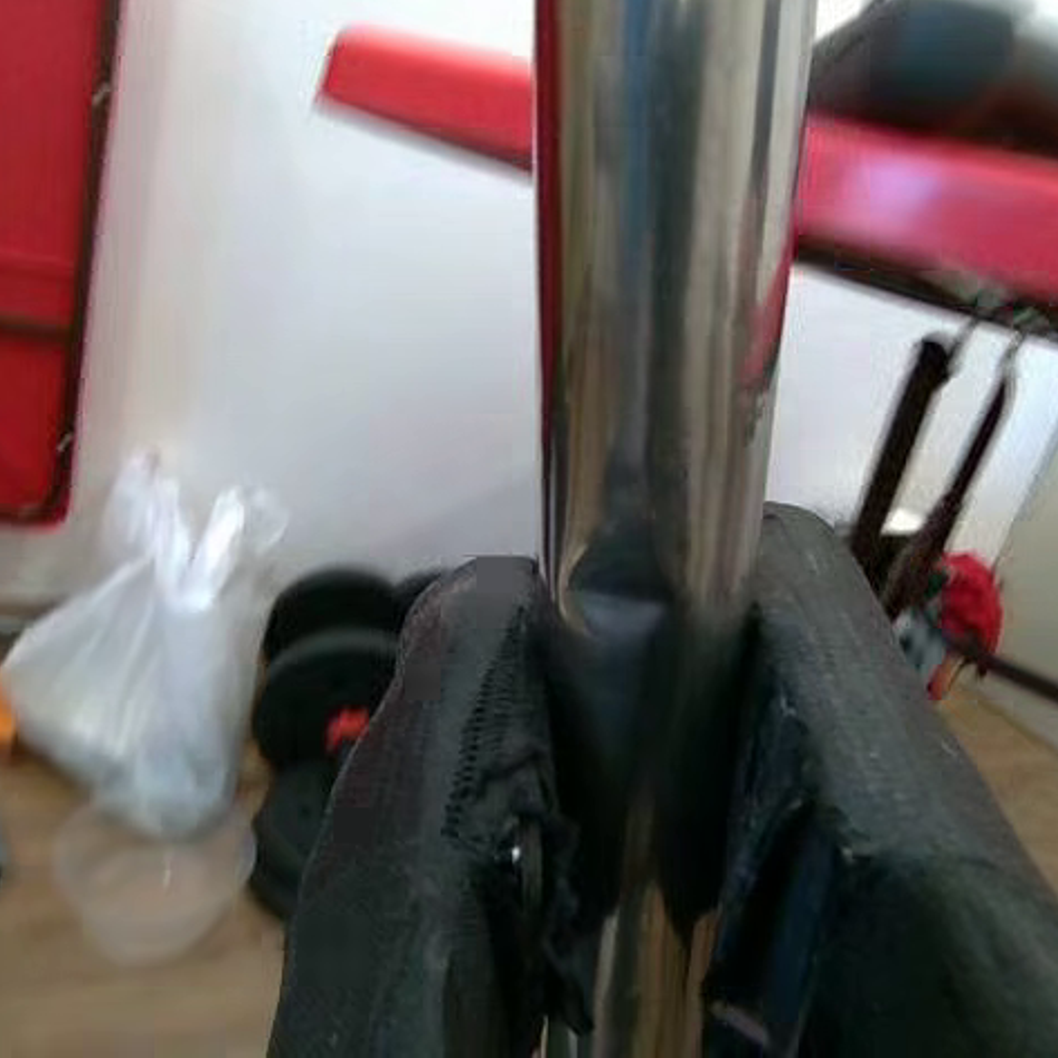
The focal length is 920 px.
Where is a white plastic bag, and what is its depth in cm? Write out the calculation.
Pixel: (126, 683)
Endpoints: (96, 797), (185, 520)
Size in the image = √((185 − 96)² + (797 − 520)²) = 291 px
Actual size ≈ 30.0 cm
Depth = focal length × actual size ÷ size in the image = 920 × 30.0 ÷ 291 = 94.8 cm
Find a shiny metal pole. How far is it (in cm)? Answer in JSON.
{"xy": [634, 575], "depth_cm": 6.8}
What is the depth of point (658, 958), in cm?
8.1
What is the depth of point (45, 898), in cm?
85.4
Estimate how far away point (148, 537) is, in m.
1.00
